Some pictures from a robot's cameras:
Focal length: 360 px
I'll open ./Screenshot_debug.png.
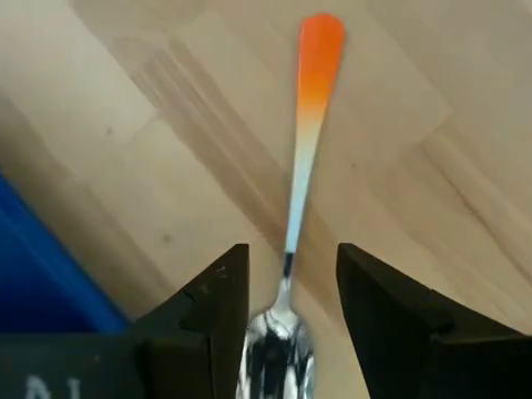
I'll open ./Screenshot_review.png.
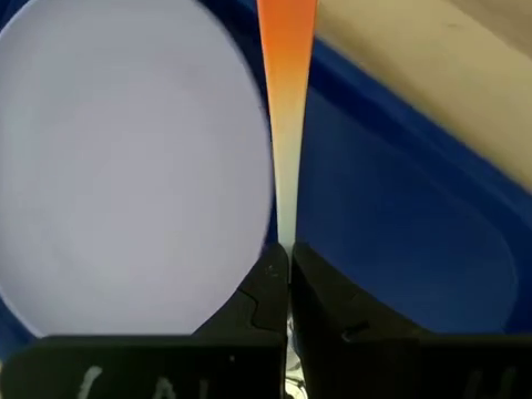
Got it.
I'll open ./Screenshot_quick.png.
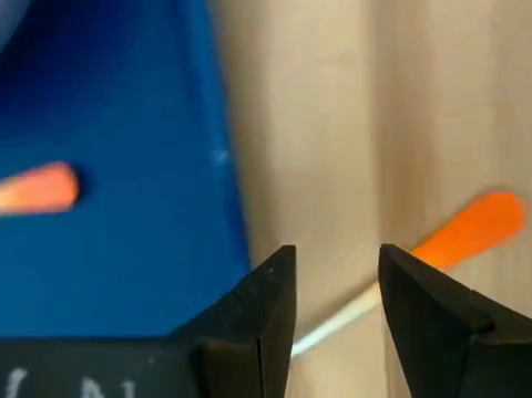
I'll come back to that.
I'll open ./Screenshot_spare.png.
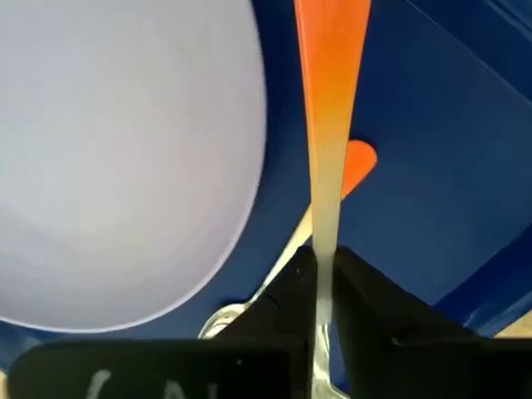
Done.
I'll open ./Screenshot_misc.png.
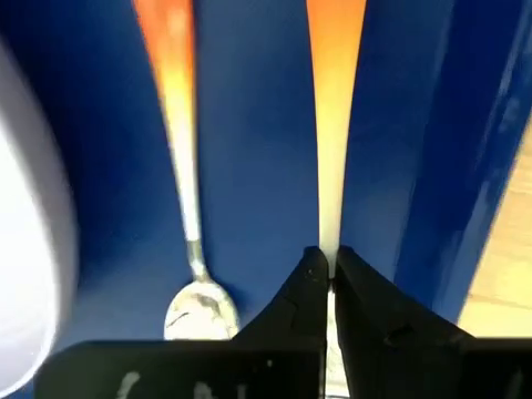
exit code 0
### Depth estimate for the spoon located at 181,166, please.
about 140 millimetres

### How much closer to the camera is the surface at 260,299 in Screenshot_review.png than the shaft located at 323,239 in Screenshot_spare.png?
25 millimetres

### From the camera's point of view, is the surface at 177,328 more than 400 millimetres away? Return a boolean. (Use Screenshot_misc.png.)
false

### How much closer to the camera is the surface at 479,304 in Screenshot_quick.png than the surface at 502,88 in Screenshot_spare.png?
82 millimetres

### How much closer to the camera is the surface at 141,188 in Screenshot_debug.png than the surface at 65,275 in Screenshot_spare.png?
69 millimetres

